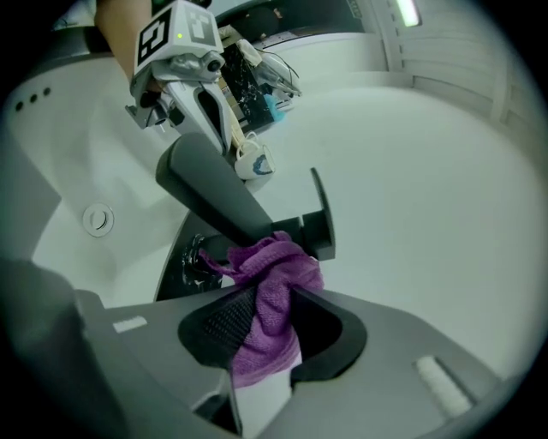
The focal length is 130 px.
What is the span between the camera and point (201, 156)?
0.060 meters

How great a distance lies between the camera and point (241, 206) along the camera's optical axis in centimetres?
9.1

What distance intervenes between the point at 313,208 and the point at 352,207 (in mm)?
65

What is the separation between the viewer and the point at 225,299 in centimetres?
6.3

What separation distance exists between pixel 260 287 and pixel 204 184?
0.265ft

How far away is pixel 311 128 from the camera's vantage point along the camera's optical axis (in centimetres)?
47.2

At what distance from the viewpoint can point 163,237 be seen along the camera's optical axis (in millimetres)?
150

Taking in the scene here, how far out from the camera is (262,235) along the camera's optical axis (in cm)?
11.6

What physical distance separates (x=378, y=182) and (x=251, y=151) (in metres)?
0.294

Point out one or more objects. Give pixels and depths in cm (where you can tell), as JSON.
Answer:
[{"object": "white sink basin", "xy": [51, 197]}, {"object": "crumpled purple cloth", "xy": [272, 295], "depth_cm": 8.5}, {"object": "matte black angular faucet", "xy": [210, 201], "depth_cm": 6.5}]

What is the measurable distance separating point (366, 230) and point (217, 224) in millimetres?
187

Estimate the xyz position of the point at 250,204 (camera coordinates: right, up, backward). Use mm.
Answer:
(-20, 12, -103)

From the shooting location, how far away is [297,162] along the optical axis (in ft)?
1.113

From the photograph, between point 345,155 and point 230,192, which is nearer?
point 230,192

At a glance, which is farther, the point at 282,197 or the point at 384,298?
the point at 282,197

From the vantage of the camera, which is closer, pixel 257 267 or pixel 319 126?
pixel 257 267

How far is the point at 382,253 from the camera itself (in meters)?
0.135

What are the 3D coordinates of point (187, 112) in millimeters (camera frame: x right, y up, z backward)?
(-88, 108, -94)
